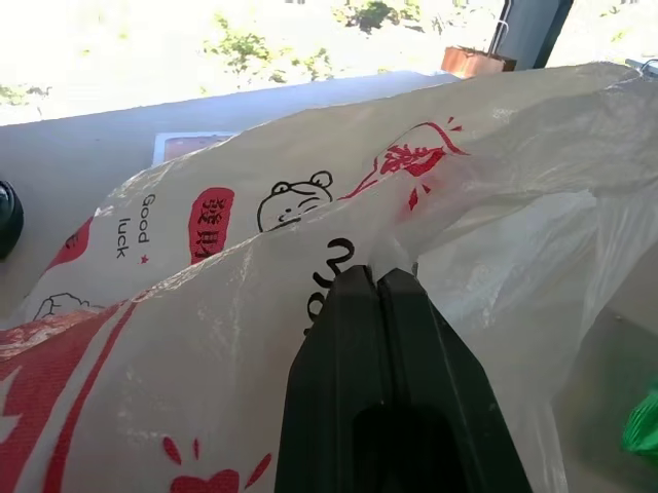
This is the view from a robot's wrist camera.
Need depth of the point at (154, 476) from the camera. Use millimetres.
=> Roughly 84mm.
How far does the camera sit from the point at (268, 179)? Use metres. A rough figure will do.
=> Its depth is about 0.16m.
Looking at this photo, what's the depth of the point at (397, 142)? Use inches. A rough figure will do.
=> The depth is 6in.
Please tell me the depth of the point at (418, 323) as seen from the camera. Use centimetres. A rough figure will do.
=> Looks like 7cm.
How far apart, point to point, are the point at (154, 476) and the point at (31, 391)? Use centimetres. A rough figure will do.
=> I get 4cm.
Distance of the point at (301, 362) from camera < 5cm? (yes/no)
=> no
